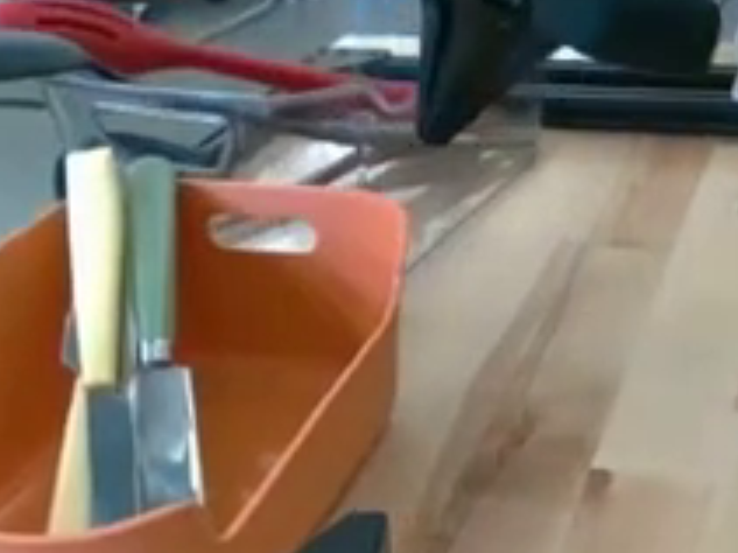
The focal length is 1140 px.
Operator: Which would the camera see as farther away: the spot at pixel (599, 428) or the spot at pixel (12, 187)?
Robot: spot at pixel (12, 187)
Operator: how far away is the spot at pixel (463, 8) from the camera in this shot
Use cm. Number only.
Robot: 43.9
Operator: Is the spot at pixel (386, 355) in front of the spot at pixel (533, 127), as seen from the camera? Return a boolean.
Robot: true
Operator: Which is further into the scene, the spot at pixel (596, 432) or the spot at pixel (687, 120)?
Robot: spot at pixel (687, 120)
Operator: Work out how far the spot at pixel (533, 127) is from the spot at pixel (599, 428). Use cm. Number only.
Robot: 30.1
